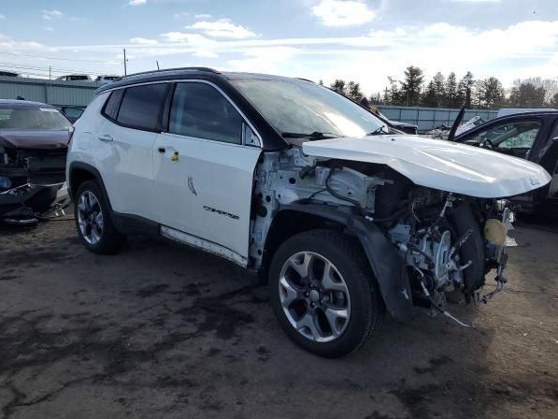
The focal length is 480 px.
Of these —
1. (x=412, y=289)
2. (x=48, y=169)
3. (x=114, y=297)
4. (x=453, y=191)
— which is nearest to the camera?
(x=453, y=191)

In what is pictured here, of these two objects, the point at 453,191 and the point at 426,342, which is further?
the point at 426,342

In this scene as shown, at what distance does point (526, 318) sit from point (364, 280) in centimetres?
189

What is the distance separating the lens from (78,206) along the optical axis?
18.4ft

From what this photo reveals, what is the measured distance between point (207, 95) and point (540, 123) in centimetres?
520

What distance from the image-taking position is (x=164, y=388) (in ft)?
9.62

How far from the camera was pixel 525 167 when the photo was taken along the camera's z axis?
10.6 feet

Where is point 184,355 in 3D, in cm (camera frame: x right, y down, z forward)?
(-65, 101, 332)

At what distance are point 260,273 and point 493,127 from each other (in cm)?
536

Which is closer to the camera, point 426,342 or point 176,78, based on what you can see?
point 426,342

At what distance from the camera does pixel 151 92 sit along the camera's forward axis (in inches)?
182

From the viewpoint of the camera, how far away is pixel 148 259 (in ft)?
17.6

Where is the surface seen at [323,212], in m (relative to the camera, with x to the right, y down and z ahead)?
(0.29, 0.02, 3.14)

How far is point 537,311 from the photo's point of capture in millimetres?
4147

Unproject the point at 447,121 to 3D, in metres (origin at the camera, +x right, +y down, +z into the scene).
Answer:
(12.87, -6.75, 37.04)

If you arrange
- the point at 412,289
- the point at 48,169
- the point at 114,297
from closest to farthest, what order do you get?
the point at 412,289, the point at 114,297, the point at 48,169

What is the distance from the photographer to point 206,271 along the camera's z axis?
4.96m

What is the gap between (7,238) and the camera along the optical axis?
6.23m

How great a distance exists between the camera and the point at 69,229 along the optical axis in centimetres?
671

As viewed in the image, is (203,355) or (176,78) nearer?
(203,355)

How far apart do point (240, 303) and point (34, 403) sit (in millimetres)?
1819

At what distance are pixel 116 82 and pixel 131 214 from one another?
1557 millimetres

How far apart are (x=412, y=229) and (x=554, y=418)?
1.30 metres
